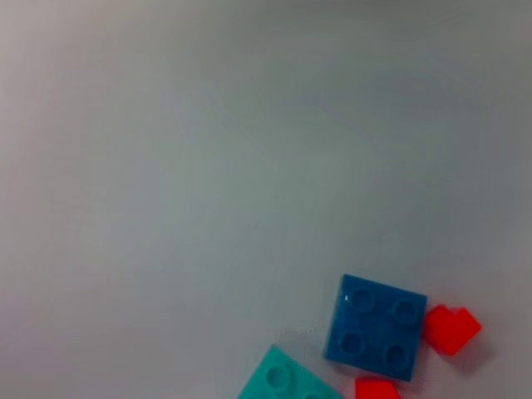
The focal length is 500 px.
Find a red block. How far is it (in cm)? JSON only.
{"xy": [447, 327], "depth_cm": 18.1}
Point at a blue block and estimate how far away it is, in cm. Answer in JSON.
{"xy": [377, 319], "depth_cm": 18.0}
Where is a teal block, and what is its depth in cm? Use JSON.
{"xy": [279, 378], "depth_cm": 17.9}
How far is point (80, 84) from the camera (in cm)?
21.7
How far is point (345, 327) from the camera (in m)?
0.18
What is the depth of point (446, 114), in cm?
21.3
